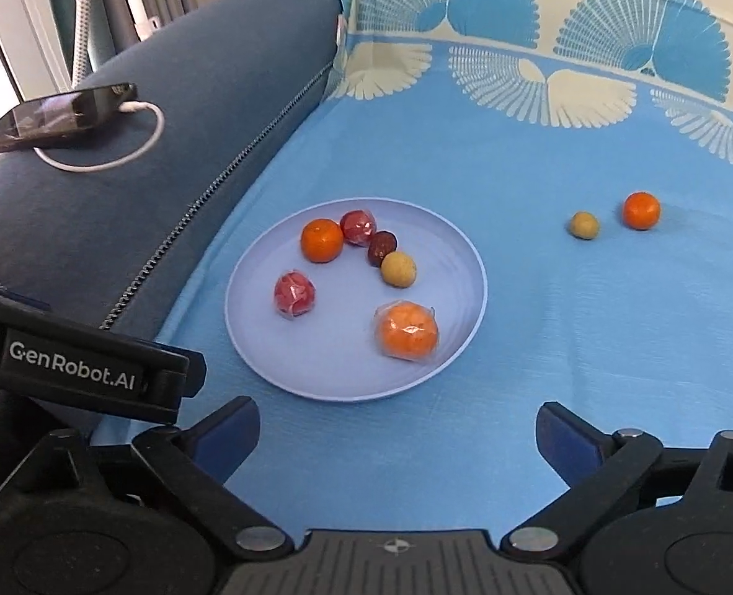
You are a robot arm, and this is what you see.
Depth reading at the spot at x=377, y=484?
27.9 centimeters.
The spot at x=615, y=67 or the spot at x=281, y=294, which one's closer?
The spot at x=281, y=294.
Between the spot at x=327, y=105 and the spot at x=292, y=245, which is further from where the shot was taken?
The spot at x=327, y=105.
